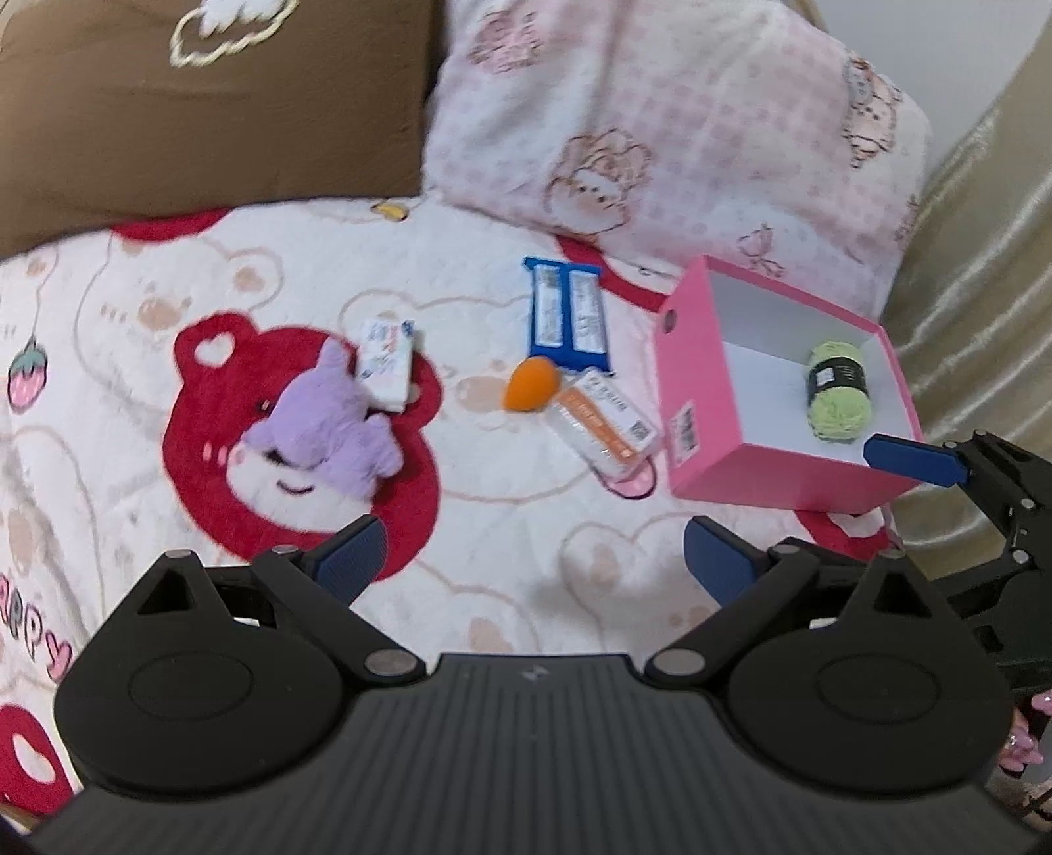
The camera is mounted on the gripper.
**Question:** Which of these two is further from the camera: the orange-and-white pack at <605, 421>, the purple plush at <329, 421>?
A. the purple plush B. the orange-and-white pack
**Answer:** B

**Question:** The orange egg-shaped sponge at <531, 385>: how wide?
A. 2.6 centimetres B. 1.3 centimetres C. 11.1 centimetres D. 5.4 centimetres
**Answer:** D

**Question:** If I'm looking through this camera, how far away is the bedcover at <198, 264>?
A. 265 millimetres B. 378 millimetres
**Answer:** B

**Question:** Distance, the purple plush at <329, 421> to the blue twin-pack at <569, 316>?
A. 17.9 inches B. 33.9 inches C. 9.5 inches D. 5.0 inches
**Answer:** C

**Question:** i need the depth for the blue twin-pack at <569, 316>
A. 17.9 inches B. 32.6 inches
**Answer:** A

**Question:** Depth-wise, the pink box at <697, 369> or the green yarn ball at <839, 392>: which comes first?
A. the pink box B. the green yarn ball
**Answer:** A

